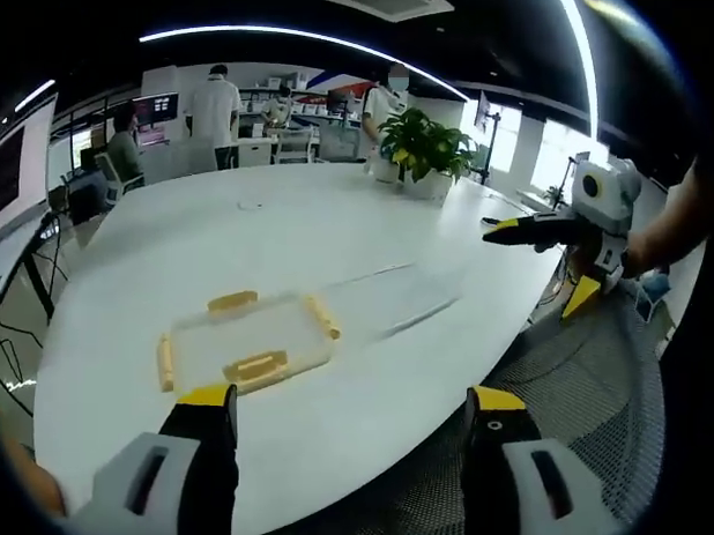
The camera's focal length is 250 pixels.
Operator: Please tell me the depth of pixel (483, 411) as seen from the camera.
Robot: 3.1 in.
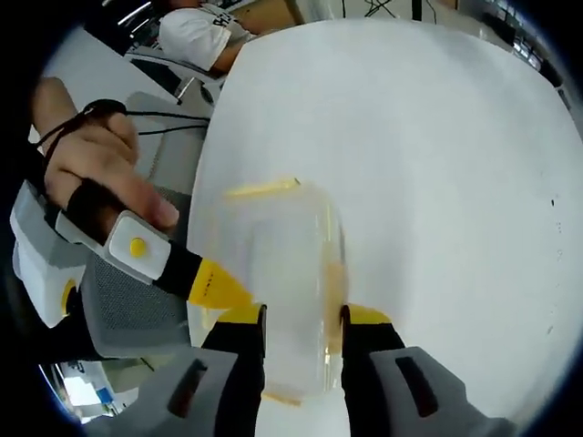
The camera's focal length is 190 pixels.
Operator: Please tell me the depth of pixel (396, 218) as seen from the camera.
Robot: 6.9 in.
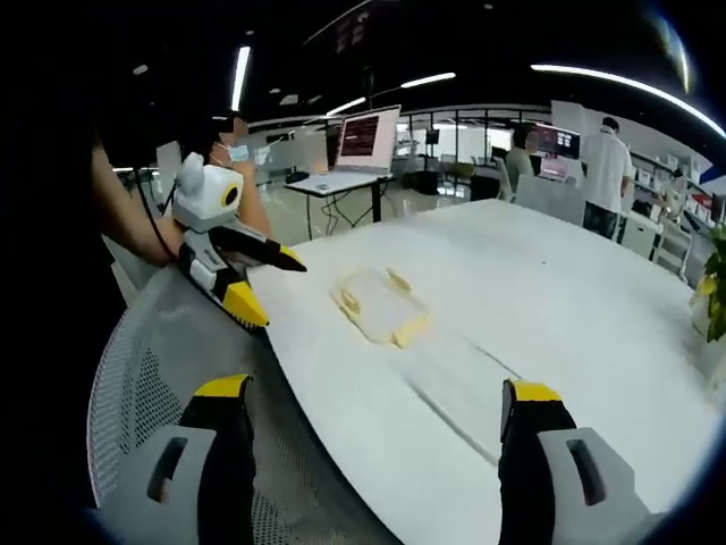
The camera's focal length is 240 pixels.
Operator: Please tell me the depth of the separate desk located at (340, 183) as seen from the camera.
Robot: 27.3 in.
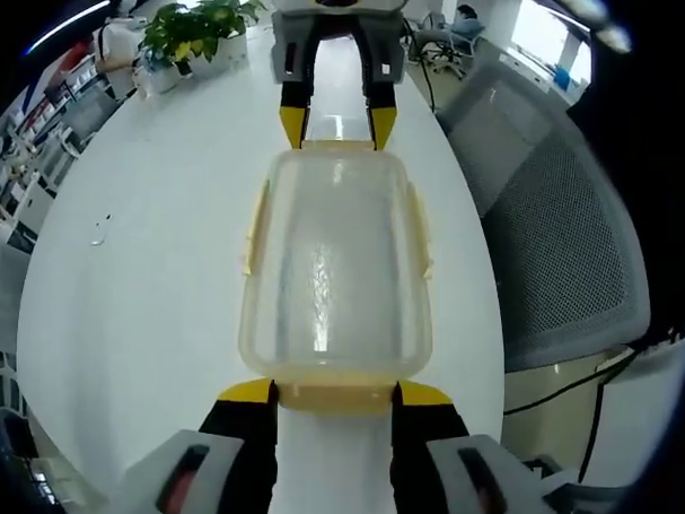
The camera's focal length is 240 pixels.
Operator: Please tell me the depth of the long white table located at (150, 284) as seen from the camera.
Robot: 8.8 in.
